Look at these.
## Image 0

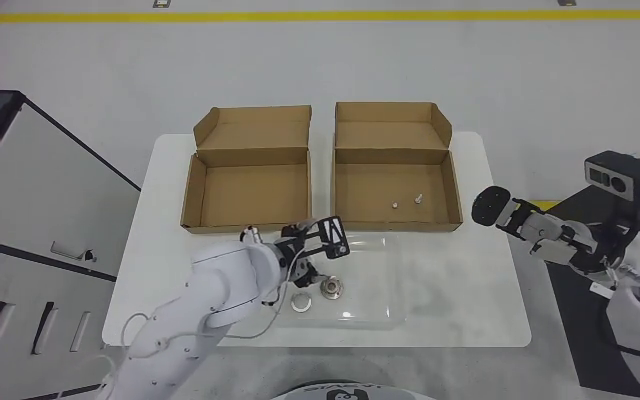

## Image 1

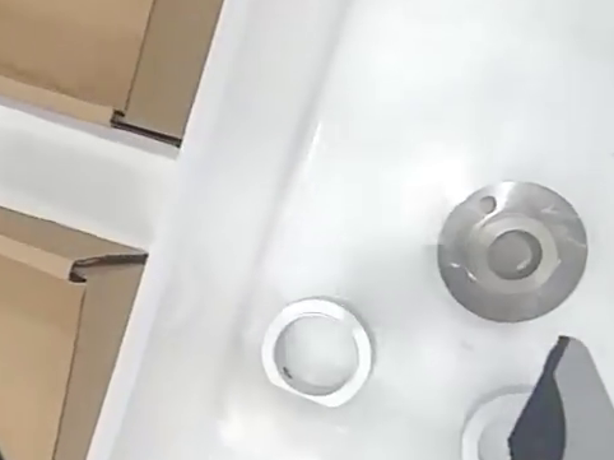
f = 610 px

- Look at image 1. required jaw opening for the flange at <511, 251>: 56mm.
